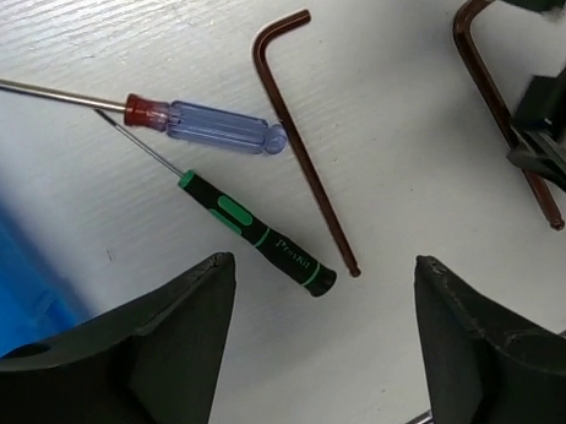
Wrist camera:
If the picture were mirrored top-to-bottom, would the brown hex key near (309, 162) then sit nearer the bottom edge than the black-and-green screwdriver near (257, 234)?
yes
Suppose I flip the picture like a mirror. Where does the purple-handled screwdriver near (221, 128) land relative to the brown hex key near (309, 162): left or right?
right
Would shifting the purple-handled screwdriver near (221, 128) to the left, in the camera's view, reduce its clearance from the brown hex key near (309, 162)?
no
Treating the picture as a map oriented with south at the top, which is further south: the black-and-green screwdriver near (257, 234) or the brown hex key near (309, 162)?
the brown hex key
